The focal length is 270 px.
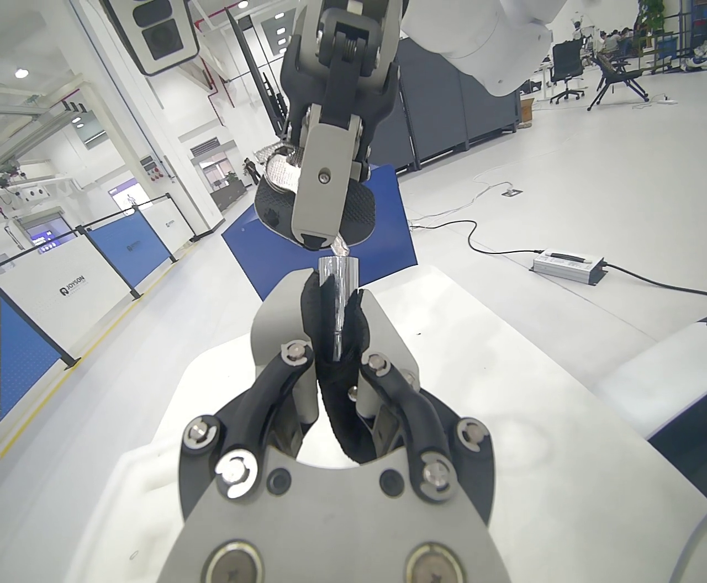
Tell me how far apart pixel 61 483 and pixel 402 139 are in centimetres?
469.4

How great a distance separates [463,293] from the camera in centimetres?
45.7

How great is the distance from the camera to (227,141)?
6459 mm

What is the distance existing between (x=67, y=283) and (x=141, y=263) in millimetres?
1323

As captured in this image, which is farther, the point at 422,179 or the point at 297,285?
the point at 422,179

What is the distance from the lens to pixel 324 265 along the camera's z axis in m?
0.127

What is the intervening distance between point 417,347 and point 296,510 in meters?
0.366

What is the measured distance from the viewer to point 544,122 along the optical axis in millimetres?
3727

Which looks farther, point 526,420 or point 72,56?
point 72,56

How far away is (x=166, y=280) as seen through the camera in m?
4.023

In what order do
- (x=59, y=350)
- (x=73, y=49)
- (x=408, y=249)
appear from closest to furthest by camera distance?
(x=408, y=249) → (x=59, y=350) → (x=73, y=49)

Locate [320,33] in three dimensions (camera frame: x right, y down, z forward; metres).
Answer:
(-0.007, -0.109, 0.104)

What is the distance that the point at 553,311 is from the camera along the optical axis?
3.583 ft

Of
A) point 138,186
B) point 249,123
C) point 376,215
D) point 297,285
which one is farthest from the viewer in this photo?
point 249,123

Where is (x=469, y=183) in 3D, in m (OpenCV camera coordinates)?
(1.377, -1.185, 2.709)

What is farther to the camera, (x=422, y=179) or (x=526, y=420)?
(x=422, y=179)

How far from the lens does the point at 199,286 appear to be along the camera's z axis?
314.7 cm

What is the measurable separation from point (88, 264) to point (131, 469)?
4104 millimetres

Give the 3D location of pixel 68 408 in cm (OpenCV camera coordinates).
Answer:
(-208.9, 86.7, 189.0)

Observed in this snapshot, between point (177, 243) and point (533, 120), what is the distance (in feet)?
22.021

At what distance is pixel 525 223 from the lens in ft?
5.669

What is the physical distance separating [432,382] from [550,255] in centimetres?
136.8

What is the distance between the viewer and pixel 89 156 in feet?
16.121
